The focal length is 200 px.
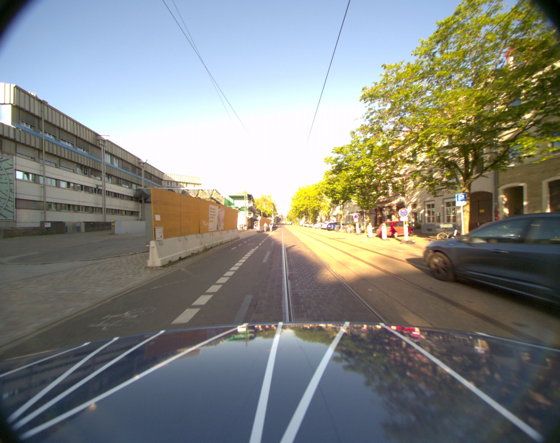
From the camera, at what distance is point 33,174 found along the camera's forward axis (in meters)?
22.2

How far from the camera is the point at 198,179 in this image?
60791mm

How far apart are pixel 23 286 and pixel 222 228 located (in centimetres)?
1032

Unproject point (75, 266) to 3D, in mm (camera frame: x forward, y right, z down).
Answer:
(8035, -8387, 1757)

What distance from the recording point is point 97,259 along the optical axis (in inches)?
366

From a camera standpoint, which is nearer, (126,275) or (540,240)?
(540,240)

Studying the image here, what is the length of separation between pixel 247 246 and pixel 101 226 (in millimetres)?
27281

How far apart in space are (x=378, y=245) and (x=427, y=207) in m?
10.7

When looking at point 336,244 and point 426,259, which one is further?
point 336,244

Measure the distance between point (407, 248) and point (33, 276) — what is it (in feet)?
58.8

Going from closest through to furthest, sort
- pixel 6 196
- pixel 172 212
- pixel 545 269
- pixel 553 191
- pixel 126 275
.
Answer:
pixel 545 269
pixel 126 275
pixel 172 212
pixel 553 191
pixel 6 196

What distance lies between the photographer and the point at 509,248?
3.49 m

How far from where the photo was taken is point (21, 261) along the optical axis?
8926mm

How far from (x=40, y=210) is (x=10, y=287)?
27068 millimetres

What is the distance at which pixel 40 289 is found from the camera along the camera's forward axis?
5.26 m

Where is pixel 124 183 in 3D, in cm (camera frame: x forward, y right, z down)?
(3818, -3043, -772)

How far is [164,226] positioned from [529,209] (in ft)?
66.4

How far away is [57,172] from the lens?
969 inches

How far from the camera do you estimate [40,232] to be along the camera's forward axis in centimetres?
2008

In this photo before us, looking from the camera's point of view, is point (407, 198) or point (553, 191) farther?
point (407, 198)

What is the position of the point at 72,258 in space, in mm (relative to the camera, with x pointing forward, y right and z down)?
(9551, -10120, 1665)

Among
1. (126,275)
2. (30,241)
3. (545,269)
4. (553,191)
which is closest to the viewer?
(545,269)

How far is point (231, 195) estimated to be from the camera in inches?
2011
